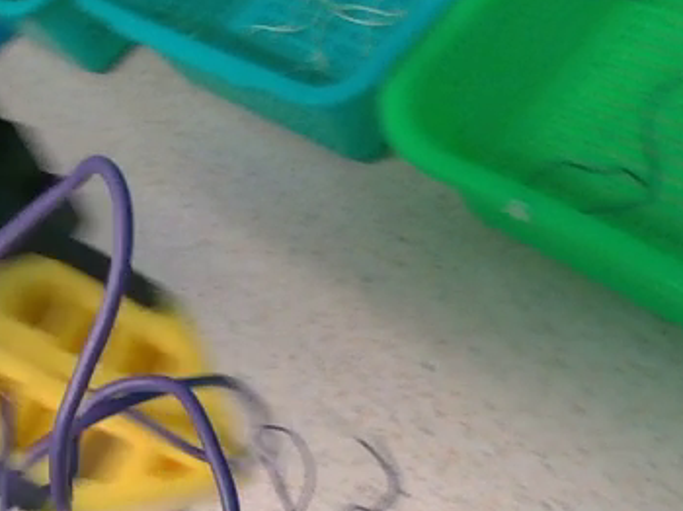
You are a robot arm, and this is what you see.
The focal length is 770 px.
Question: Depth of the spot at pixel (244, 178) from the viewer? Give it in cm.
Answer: 54.8 cm.

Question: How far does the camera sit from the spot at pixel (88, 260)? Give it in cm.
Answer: 14.9 cm.

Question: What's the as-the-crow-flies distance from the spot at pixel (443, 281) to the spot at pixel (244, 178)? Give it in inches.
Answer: 6.6 in.

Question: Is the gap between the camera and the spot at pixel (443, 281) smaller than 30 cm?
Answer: No.

